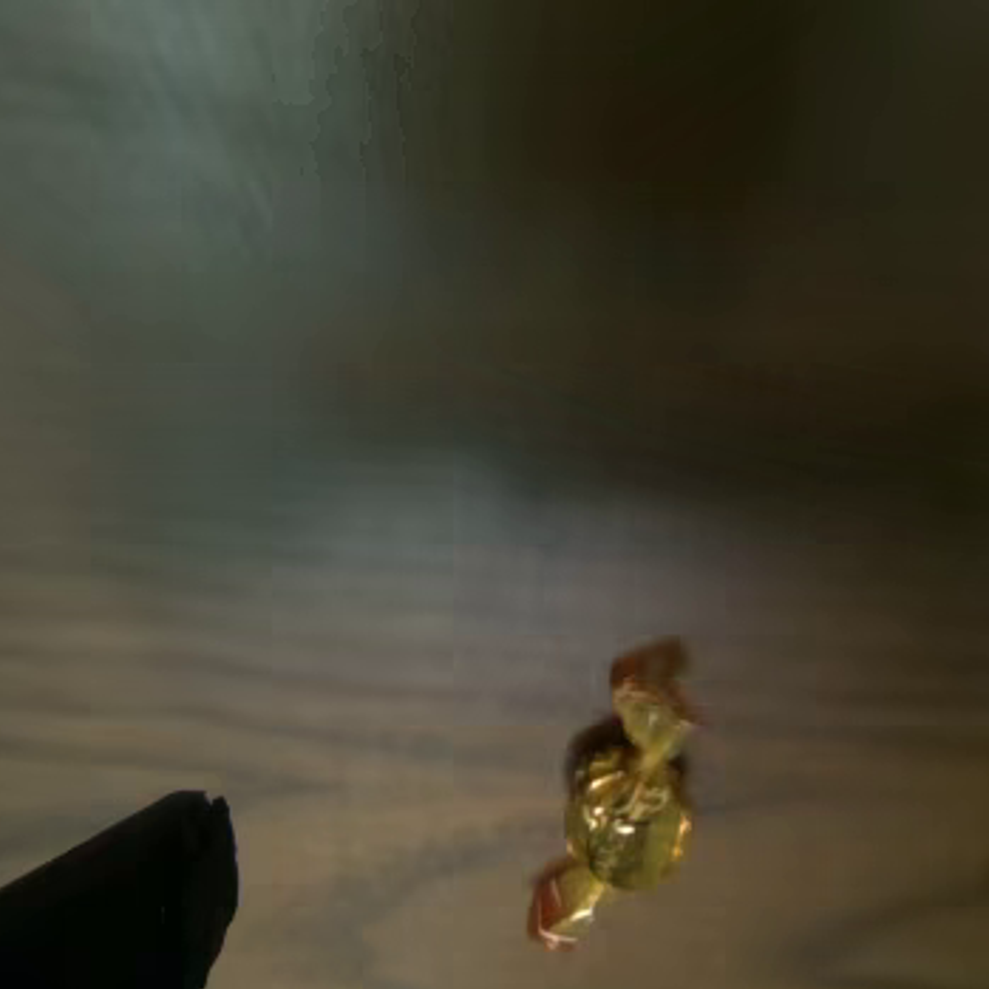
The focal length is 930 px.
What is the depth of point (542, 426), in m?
0.131
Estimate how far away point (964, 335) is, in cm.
13.0
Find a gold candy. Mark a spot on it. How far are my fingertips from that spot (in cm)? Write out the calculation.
Where the fingertips would meet: pixel (632, 804), depth ≈ 9.9 cm
Gold candy: pixel (624, 766), depth ≈ 15.7 cm
Forward = object depth - fingertip depth = 15.7 - 9.9 = 5.8 cm
Right of the fingertips ≈ -0.1 cm
Down from the fingertips ≈ 1.1 cm
Distance = sqrt(forward^2 + right^2 + down^2) = sqrt(5.8^2 + (-0.1)^2 + 1.1^2) = 5.9 cm
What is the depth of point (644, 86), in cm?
11.3
